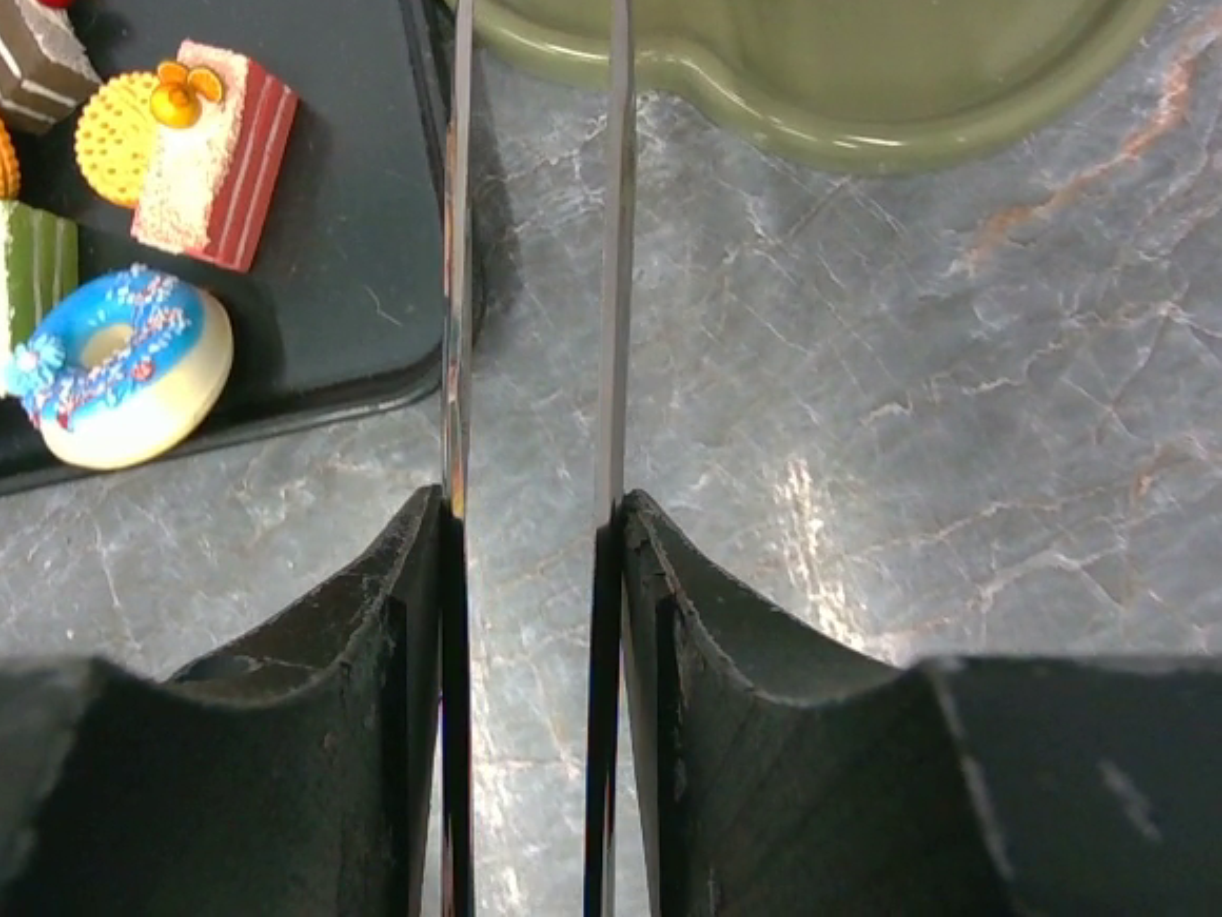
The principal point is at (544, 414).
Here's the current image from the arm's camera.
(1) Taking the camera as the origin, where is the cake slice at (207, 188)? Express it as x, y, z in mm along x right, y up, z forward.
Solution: (-107, 72, 261)
